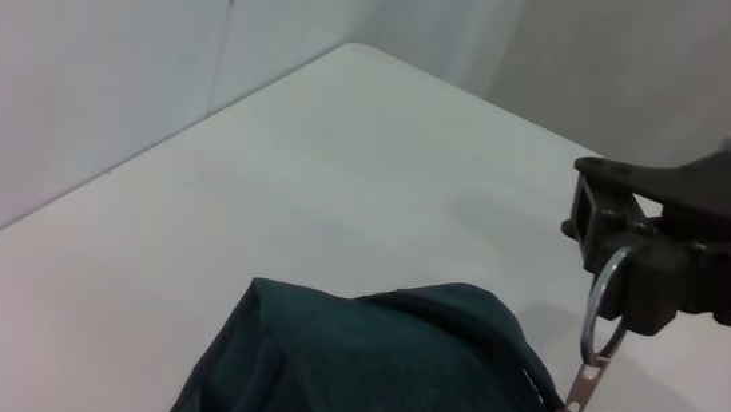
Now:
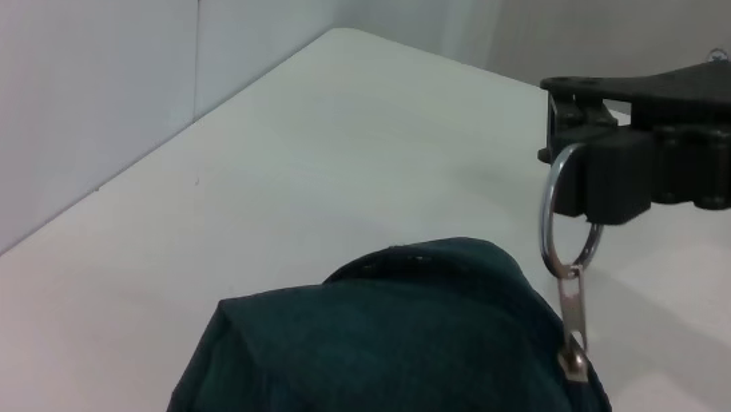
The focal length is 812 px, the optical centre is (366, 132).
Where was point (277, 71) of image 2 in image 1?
[290, 78]
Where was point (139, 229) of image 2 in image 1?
[142, 218]
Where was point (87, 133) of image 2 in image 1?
[105, 118]
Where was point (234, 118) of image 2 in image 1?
[244, 120]
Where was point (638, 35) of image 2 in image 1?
[640, 85]
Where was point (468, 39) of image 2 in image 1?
[475, 66]
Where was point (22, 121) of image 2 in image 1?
[47, 101]
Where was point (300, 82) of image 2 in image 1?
[311, 92]
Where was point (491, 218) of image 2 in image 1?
[479, 252]
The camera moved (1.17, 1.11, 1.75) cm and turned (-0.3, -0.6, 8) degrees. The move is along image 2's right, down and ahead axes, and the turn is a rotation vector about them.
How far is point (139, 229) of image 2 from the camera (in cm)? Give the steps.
Same point in image 1: (142, 218)
Lens distortion: small
Without the rotation = (142, 218) rotated by (0.3, 0.6, -8) degrees = (165, 243)
Disparity in x = 165 - 139 = 26 px
Pixels from centre = 165 - 366 = -201 px
Depth = (focal length · move right - pixels from centre · move ahead) / disparity = (812 · 1.17 - (-201) · 1.75) / 26 = (950.04 - (-351.75)) / 26 = 1301.79 / 26 = 50.1 cm
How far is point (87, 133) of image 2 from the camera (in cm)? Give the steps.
Same point in image 1: (105, 118)
Lens distortion: small
Without the rotation = (105, 118) rotated by (0.3, 0.6, -8) degrees = (115, 150)
Disparity in x = 115 - 87 = 28 px
Pixels from centre = 115 - 366 = -251 px
Depth = (focal length · move right - pixels from centre · move ahead) / disparity = (812 · 1.17 - (-251) · 1.75) / 28 = (950.04 - (-439.25)) / 28 = 1389.29 / 28 = 49.6 cm
